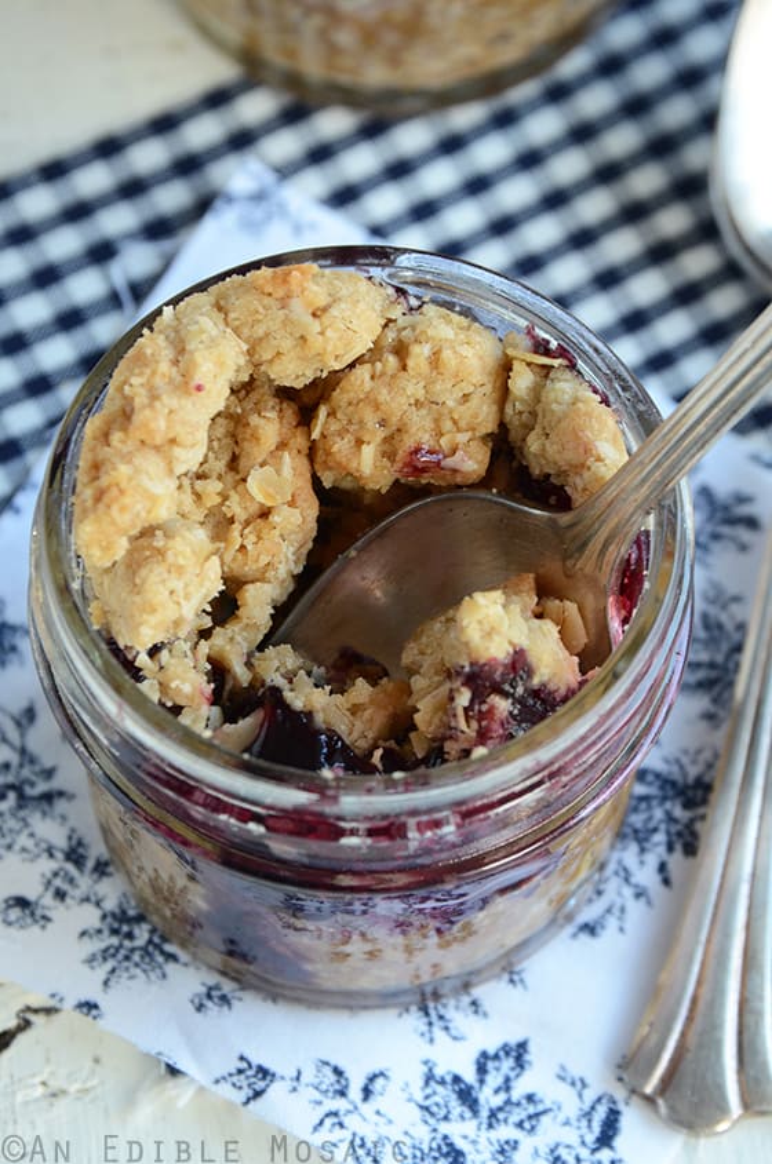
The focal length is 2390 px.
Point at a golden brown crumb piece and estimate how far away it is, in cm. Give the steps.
Location: (252, 513)
Endpoints: (244, 681), (261, 383)
Size in pixels = √((261 − 244)² + (681 − 383)²) = 298 px
True size ≈ 3.6 cm
Depth = focal length × true size / size in pixels = 2390 × 3.6 / 298 = 28.9 cm
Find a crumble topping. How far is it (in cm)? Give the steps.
Location: (352, 455)
Endpoints: (112, 380), (579, 674)
Size in pixels = √((579 − 112)² + (674 − 380)²) = 552 px
True size ≈ 6.6 cm
Depth = focal length × true size / size in pixels = 2390 × 6.6 / 552 = 28.6 cm
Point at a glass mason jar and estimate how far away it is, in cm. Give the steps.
Location: (367, 836)
Endpoints: (185, 947), (654, 407)
Size in pixels = √((654 − 185)² + (947 − 407)²) = 715 px
True size ≈ 8.5 cm
Depth = focal length × true size / size in pixels = 2390 × 8.5 / 715 = 28.4 cm
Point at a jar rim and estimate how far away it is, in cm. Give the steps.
Location: (350, 784)
Endpoints: (97, 701), (659, 415)
Size in pixels = √((659 − 97)² + (701 − 415)²) = 631 px
True size ≈ 7.3 cm
Depth = focal length × true size / size in pixels = 2390 × 7.3 / 631 = 27.6 cm
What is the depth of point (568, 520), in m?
0.29
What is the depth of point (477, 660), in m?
0.28
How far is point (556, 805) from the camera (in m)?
0.28
